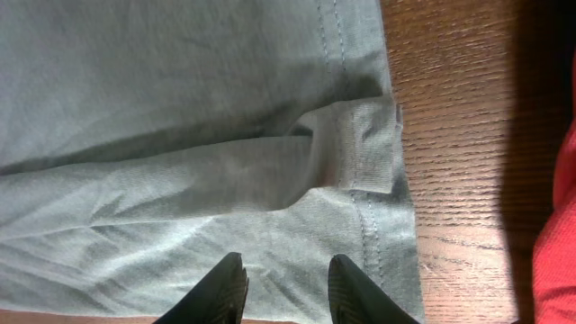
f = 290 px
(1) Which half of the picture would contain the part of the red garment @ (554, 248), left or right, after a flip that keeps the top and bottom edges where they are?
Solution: Left
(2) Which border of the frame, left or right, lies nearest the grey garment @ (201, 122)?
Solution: Left
